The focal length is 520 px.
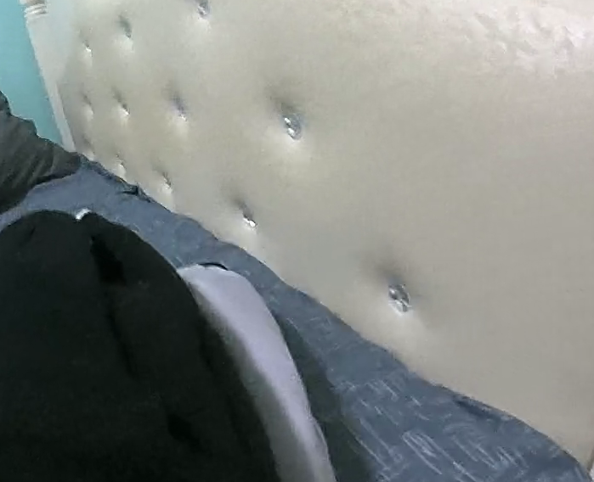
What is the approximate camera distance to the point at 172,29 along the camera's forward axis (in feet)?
1.534

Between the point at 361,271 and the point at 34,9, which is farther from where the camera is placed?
the point at 34,9

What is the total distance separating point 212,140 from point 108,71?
29.6 cm

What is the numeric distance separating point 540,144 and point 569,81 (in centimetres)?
3.4

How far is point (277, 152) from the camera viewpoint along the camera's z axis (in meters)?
0.396

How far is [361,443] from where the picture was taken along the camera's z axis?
0.257m

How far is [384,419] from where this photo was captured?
0.268 metres

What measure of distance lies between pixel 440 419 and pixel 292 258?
0.673ft

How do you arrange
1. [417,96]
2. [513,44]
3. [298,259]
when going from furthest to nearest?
[298,259] > [417,96] > [513,44]

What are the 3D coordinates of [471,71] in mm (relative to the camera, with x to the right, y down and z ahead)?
(83, -84, 231)

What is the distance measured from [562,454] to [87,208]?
0.688 m

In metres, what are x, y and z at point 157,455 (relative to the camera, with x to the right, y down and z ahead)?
(-0.033, 0.052, 0.116)

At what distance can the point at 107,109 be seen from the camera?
2.424 ft

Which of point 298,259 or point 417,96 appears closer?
point 417,96

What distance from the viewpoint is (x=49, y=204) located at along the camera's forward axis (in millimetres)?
793

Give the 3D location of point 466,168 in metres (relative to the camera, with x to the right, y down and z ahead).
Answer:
(0.085, -0.040, 0.253)

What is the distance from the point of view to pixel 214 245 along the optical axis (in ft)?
1.728

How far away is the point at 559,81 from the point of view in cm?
19.4

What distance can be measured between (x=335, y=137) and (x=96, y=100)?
57.3cm

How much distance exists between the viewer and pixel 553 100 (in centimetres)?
20.0

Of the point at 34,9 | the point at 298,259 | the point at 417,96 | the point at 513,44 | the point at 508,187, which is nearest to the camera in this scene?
the point at 513,44

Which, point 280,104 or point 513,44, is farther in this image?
point 280,104
